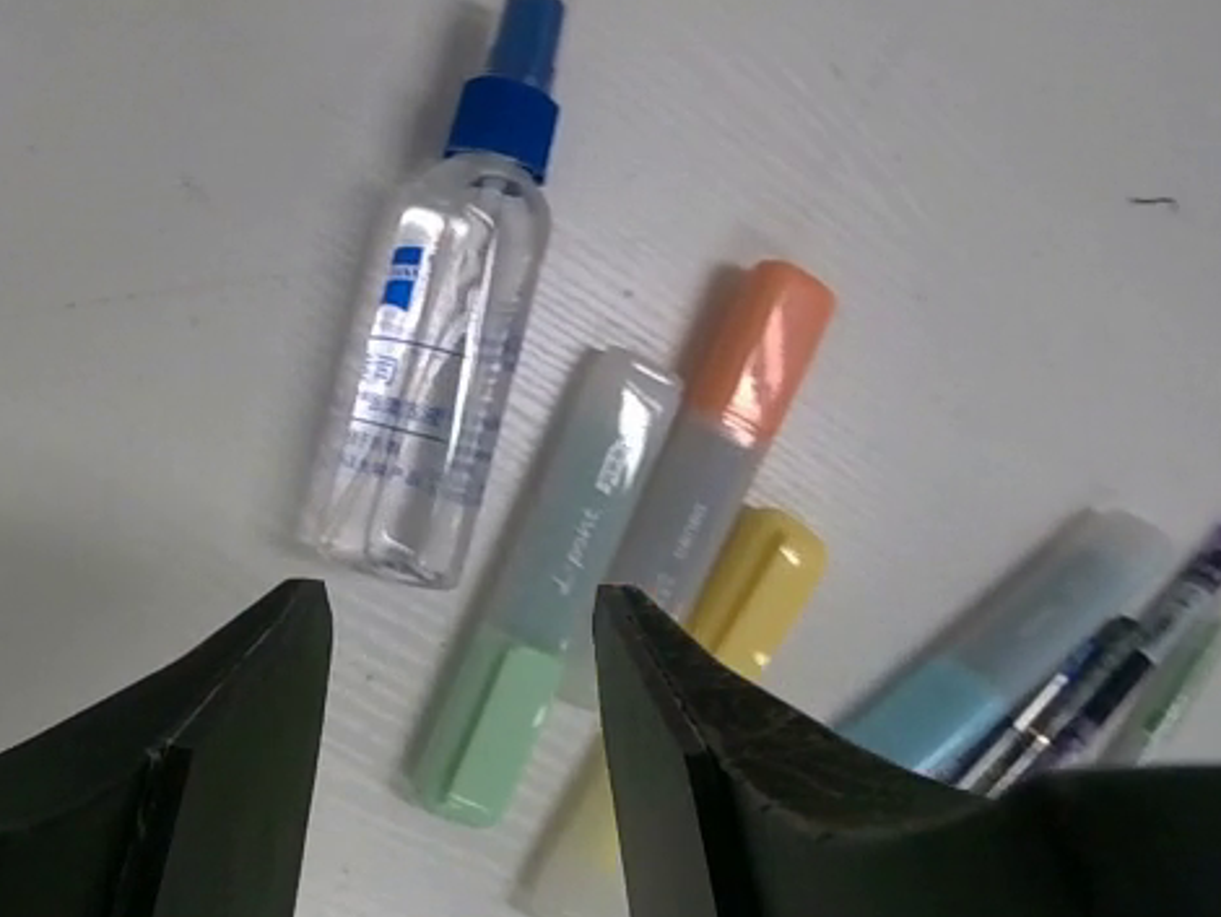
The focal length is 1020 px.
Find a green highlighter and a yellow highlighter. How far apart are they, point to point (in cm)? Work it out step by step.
Green highlighter: at (500, 687), depth ≈ 23.5 cm
Yellow highlighter: at (770, 567), depth ≈ 25.3 cm
Gap in the image plane ≈ 7.2 cm
Depth gap = 25.3 - 23.5 = 1.8 cm
Total distance = √(gap in the image plane² + depth gap²) = √(7.2² + 1.8²) = 7.4 cm
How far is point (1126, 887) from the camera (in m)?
0.032
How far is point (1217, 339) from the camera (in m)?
0.315
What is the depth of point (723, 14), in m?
0.250
